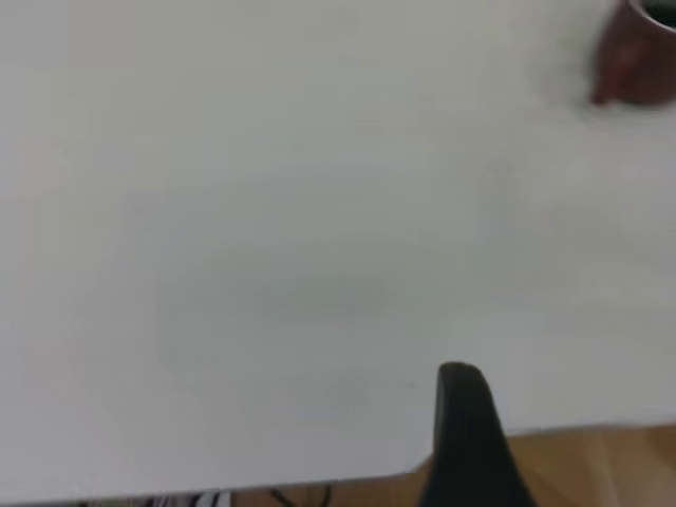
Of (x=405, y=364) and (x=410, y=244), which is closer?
(x=405, y=364)

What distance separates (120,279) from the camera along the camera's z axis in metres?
0.518

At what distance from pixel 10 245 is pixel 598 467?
1253mm

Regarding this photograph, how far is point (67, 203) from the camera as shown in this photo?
549mm

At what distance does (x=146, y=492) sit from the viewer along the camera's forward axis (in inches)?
17.71

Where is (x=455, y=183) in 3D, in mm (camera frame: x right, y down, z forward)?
(94, -67, 551)

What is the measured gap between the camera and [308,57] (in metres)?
0.612

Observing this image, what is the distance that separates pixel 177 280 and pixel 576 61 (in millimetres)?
410

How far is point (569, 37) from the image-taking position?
61.7 cm

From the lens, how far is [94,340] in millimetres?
497

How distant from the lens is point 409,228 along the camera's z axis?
0.533 m

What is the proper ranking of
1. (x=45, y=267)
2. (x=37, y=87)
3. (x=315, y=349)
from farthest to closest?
(x=37, y=87) > (x=45, y=267) > (x=315, y=349)

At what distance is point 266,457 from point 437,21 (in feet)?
1.418

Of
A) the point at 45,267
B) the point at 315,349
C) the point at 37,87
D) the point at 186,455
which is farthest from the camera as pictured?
the point at 37,87

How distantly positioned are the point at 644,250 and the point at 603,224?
3.7 cm

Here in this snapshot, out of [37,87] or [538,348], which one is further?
[37,87]

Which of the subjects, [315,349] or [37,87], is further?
[37,87]

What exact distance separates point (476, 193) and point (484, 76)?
126 millimetres

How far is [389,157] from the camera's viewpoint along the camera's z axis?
0.563m

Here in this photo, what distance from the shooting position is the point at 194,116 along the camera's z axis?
0.585m

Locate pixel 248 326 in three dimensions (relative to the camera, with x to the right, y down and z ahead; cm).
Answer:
(-7.4, 5.1, 49.9)

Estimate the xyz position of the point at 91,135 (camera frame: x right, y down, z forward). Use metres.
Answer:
(-0.225, -0.111, 0.578)

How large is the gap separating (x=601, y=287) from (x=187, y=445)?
33.3 centimetres
